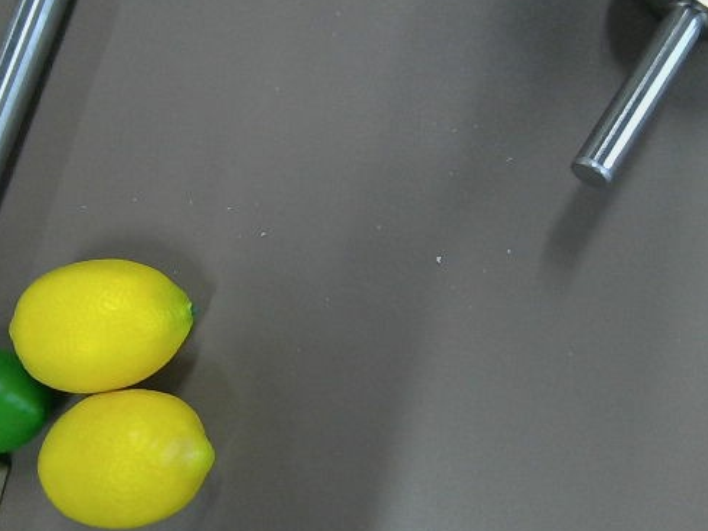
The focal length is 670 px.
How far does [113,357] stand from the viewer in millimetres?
327

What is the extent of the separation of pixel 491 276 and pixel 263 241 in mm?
126

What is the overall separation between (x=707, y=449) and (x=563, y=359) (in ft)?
0.271

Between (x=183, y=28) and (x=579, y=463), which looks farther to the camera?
(x=183, y=28)

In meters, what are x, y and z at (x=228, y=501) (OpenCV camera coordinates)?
(-0.068, 0.127, 0.365)

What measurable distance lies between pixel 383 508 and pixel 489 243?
0.151m

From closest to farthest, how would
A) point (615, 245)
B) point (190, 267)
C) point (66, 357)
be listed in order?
point (66, 357), point (615, 245), point (190, 267)

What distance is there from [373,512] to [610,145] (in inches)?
8.61

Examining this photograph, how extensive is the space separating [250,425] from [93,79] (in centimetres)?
22.0

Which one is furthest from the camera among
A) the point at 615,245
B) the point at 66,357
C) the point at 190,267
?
the point at 190,267

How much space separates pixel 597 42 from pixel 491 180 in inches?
3.69

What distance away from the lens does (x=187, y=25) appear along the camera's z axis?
39.0 cm

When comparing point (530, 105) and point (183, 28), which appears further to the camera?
point (183, 28)

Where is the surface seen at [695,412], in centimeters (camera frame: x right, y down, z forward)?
(17.3, 7.5, 33.6)

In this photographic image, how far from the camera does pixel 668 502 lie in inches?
13.18

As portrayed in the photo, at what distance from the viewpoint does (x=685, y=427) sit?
1.104ft

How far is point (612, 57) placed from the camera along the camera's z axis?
356mm

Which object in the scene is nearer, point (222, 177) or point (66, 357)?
point (66, 357)

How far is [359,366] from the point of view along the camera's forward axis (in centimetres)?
36.1

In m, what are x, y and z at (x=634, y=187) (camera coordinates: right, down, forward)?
(0.147, -0.041, 0.349)

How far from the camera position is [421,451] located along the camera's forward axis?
35.3cm

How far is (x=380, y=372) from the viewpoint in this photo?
359 millimetres

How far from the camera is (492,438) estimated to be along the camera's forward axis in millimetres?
349
